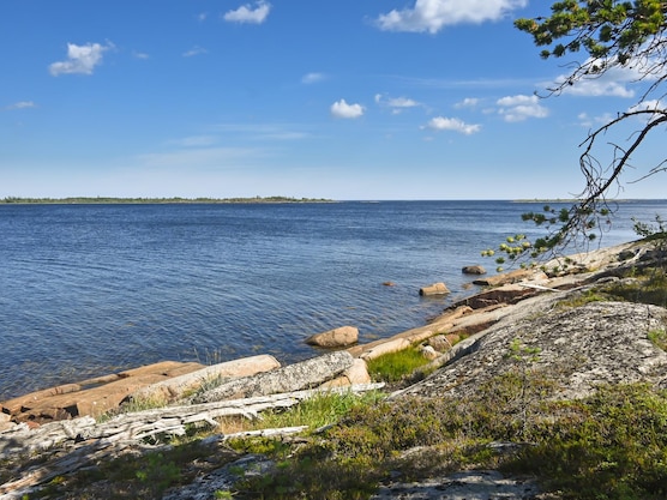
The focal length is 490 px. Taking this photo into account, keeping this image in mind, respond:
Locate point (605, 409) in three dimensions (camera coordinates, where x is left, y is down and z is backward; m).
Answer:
(-3.15, 1.85, -5.71)

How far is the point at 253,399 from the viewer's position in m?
9.00

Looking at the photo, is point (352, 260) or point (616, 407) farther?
point (352, 260)

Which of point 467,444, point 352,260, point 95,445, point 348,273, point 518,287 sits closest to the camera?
point 467,444

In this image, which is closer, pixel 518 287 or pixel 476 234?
pixel 518 287

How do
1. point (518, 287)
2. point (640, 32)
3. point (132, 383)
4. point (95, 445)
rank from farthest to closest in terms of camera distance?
point (518, 287)
point (132, 383)
point (95, 445)
point (640, 32)

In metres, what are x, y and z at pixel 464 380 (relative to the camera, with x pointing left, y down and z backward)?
(-2.00, 1.99, -7.48)

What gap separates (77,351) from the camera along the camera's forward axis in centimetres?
1902

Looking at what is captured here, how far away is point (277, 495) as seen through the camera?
4.68 metres

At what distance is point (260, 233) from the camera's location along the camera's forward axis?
74973mm

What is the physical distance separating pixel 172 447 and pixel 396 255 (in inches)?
1625

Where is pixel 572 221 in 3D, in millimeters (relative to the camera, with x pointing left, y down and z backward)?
(-2347, -282, -4830)

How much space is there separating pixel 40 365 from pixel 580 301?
17733 mm

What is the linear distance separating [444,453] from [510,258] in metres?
2.23

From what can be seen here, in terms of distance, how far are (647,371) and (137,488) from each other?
6.49 metres

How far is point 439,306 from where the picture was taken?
87.8 ft

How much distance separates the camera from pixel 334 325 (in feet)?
74.2

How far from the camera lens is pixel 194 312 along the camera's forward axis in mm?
24389

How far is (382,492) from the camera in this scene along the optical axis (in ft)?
15.2

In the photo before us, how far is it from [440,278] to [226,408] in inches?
1126

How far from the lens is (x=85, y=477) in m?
5.65

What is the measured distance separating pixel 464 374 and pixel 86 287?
93.8 feet

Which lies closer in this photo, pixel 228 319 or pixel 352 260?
pixel 228 319
